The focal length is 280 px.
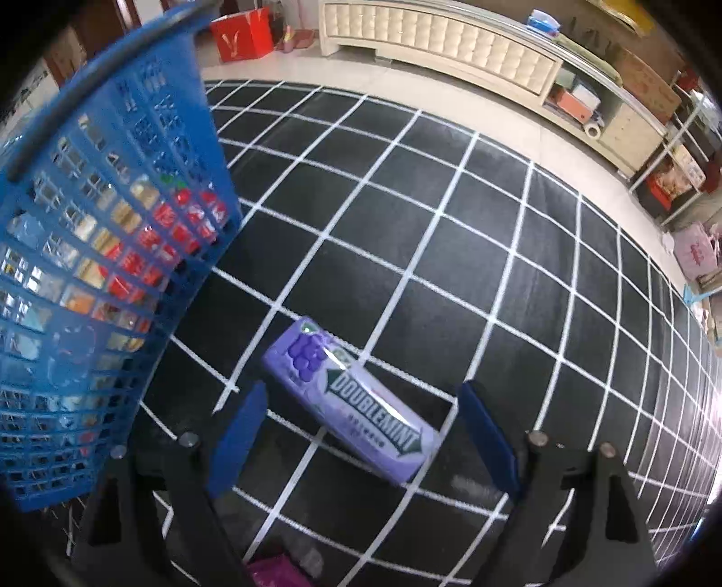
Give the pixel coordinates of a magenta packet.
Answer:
(275, 571)

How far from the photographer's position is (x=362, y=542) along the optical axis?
0.318 ft

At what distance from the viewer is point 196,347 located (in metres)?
0.126

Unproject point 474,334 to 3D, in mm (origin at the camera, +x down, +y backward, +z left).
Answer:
(14, -130, -56)

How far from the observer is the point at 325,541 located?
0.097 meters

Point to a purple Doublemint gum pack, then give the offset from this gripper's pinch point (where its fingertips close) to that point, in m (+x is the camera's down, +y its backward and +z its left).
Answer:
(352, 402), offset (0.000, 0.028, 0.005)

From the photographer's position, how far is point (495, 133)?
79.1cm

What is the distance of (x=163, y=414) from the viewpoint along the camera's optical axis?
0.374 ft

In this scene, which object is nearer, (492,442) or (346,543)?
(492,442)

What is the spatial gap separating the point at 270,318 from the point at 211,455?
0.079 m

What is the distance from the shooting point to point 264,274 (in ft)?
0.456

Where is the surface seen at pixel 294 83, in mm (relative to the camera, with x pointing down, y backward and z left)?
(-225, -205, 69)

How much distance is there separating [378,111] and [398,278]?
0.499 ft

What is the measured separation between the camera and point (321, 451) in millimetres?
112

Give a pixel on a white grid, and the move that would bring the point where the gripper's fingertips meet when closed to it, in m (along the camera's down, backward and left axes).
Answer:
[451,226], offset (-0.083, -0.020, -0.050)

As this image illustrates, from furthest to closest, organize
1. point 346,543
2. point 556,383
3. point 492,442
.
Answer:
1. point 556,383
2. point 346,543
3. point 492,442

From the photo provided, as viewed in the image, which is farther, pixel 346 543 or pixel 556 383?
pixel 556 383

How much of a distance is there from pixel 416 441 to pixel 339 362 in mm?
44

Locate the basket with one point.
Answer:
[90, 253]

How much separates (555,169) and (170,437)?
1195mm

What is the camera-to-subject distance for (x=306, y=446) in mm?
113
